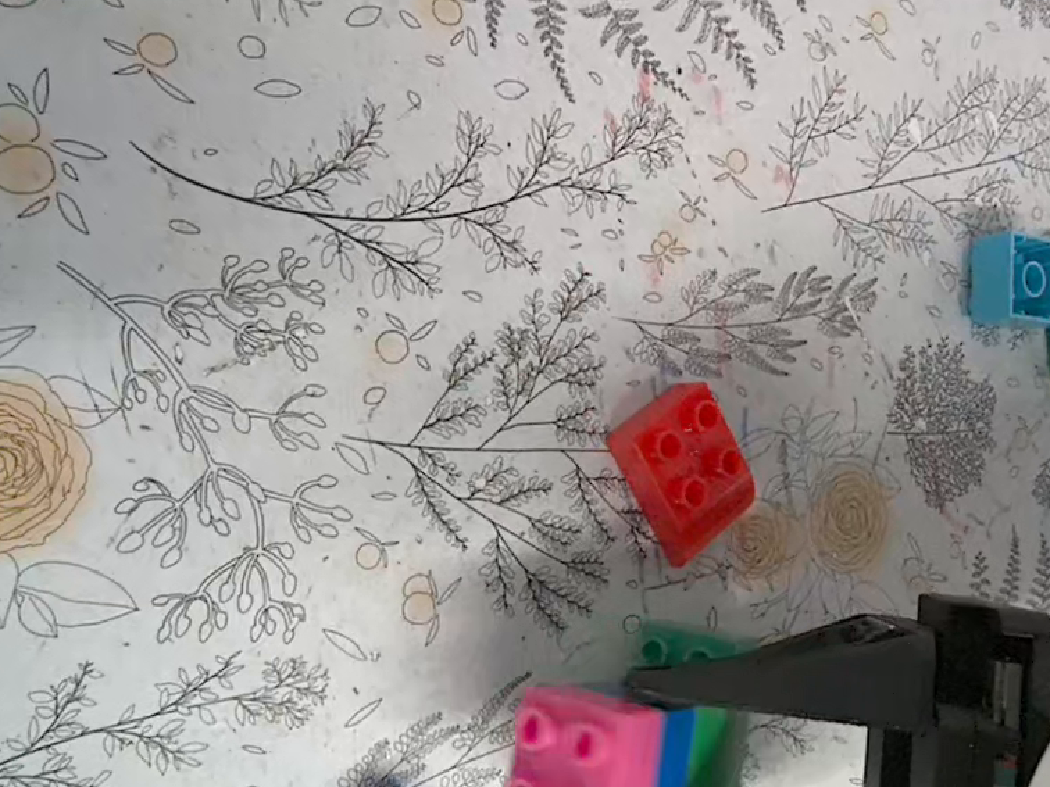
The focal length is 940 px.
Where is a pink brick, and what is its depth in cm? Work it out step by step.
Position in the image: (585, 736)
Endpoints: (513, 760), (656, 779)
Size in the image = √((656 − 513)² + (779 − 760)²) = 144 px
Actual size ≈ 3.6 cm
Distance = focal length × actual size / size in the image = 940 × 3.6 / 144 = 23.5 cm
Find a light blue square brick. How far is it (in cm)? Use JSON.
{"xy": [1010, 263], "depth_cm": 35.9}
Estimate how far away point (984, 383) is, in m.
0.383
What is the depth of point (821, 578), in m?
0.339
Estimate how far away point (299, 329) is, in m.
0.252
